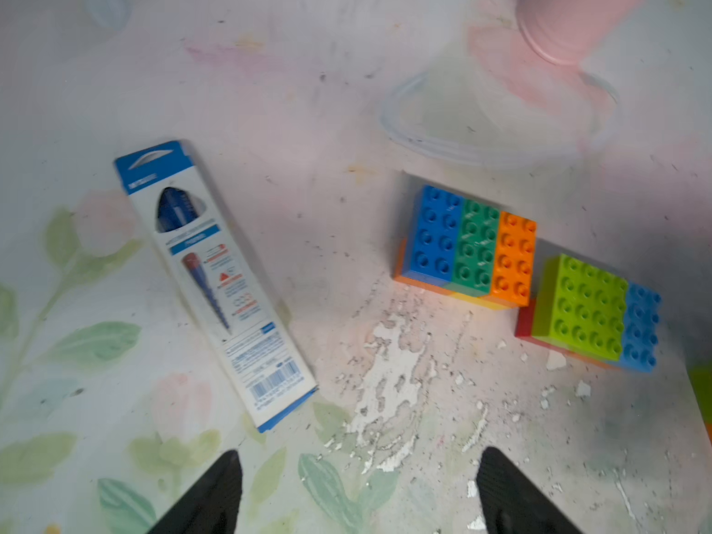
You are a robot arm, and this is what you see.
Tell me whether the jaws would still fall short of the lime brick @ (702, 379) once pushed 0.3 metres along their axis.
Answer:
nope
Tell me whether the jaws would still fall short of the orange brick @ (515, 244) once pushed 0.08 metres along their axis.
Answer:
yep
Tell me whether the jaws would still fall short of the green brick @ (580, 301) once pushed 0.08 metres along their axis.
Answer:
yep
Is the green brick @ (580, 301) leftward or rightward of the gripper?
Answer:
right
the move, not forward, that aims the claw at the orange brick @ (515, 244) in meters? A rough figure will do.
Answer:
0.12 metres to the right / 0.00 metres up
The gripper needs to line up with the lime brick @ (702, 379); what side-to-side move does that take in meters? A rough figure will do.
Answer:
0.33 metres to the right
